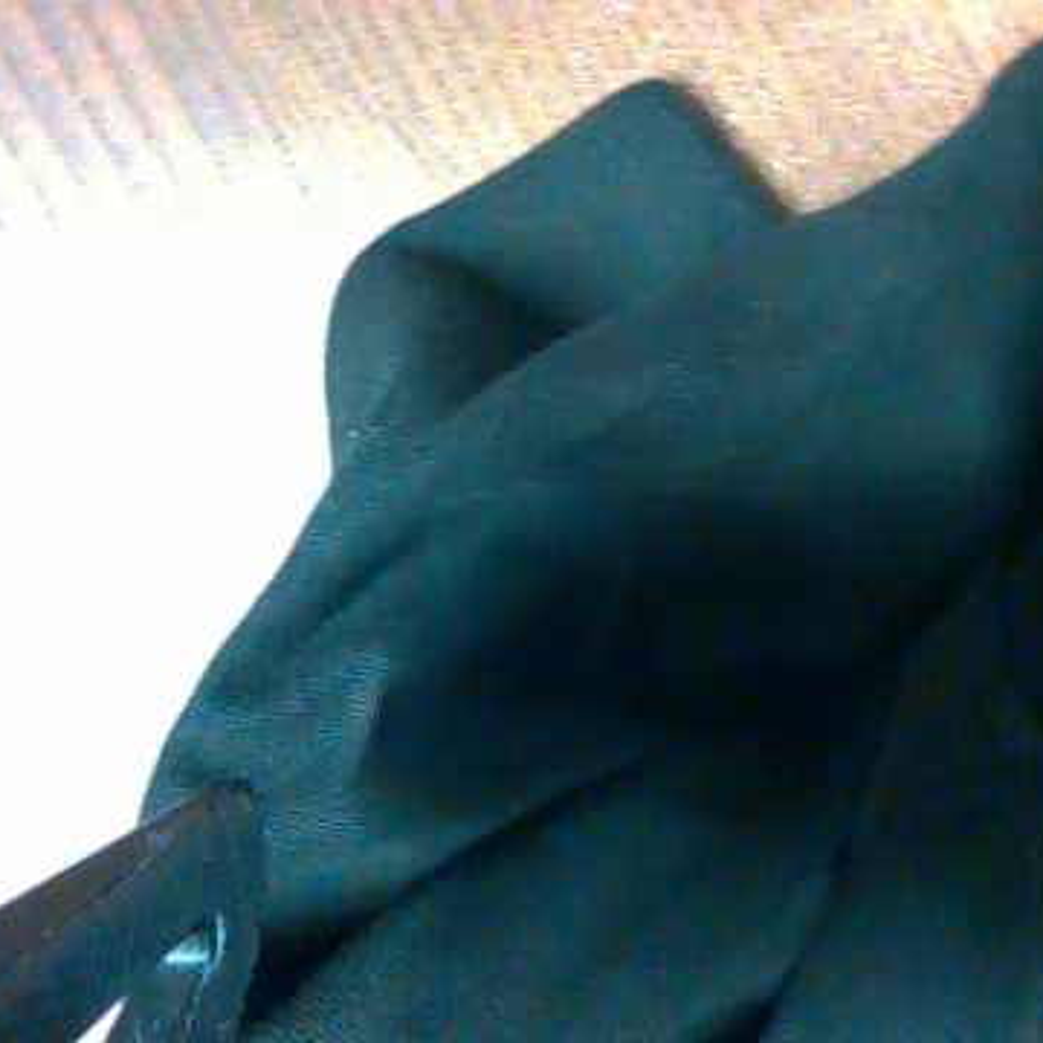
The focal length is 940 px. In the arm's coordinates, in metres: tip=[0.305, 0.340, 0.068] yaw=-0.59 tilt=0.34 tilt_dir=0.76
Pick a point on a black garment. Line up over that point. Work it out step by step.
Black garment: pixel (696, 653)
Where the gripper would land: (633, 712)
Offset right in the picture ≈ 0.010 m
Offset up in the picture ≈ 0.008 m
Picture right, in the arm's axes = (cos(yaw), sin(yaw)) = (cos(-0.59), sin(-0.59)) = (0.831, -0.556)
Picture up, in the arm's axes = (-sin(yaw), cos(yaw)) = (0.556, 0.831)
Move = offset right * picture right + offset up * picture up = 0.010 * (0.831, -0.556) + 0.008 * (0.556, 0.831) = (0.013, 0.001) m
Target = tip + move = (0.305, 0.340) + (0.013, 0.001) = (0.318, 0.341) m
Length of the move = sqrt(0.013^2 + 0.001^2) = 0.013 m
Lined up already (within 0.02 m)? 0.013 < 0.02, so yes
